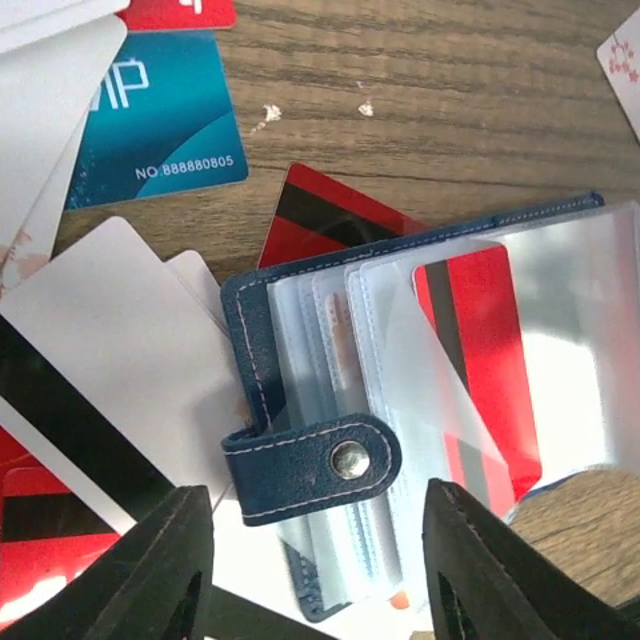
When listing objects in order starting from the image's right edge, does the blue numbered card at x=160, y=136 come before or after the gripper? after
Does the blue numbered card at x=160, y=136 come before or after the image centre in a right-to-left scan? after
